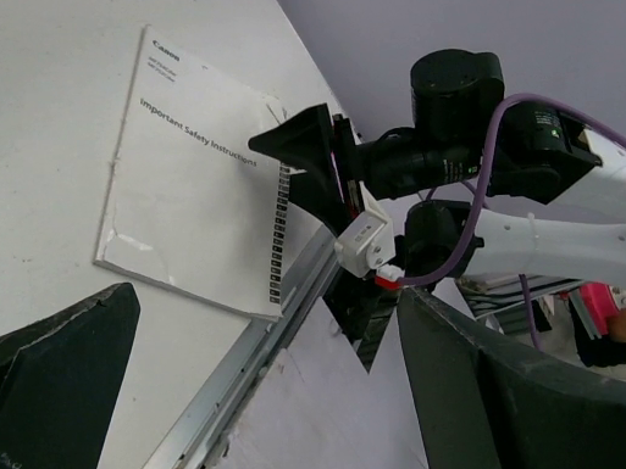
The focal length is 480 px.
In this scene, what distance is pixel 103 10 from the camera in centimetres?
42.3

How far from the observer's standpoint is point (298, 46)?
2.313ft

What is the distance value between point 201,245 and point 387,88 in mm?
498

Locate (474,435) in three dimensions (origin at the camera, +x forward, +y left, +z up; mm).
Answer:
(92, -31, -38)

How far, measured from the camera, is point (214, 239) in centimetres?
42.7

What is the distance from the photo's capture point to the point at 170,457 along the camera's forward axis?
0.33 metres

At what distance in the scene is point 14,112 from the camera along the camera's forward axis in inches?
12.72

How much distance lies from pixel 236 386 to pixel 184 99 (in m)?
0.28

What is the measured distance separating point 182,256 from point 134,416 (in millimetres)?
131

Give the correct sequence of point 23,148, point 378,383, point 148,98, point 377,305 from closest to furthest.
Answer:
point 23,148 → point 148,98 → point 378,383 → point 377,305

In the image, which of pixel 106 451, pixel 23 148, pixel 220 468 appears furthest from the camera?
pixel 220 468

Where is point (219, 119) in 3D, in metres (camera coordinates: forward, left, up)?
(0.495, 0.098, 0.119)

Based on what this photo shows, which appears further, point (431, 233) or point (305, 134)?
point (431, 233)

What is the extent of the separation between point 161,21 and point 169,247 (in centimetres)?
25.1

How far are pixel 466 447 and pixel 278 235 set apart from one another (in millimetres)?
413

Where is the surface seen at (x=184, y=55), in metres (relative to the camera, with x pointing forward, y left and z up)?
(0.489, 0.133, 0.186)

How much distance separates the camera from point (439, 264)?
526mm

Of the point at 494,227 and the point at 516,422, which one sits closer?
the point at 516,422

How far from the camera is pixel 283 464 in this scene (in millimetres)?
408

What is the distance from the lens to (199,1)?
21.58 inches

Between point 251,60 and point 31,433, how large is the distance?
56.5cm

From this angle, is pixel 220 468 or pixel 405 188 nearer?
pixel 220 468

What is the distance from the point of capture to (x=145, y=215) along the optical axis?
1.249 ft
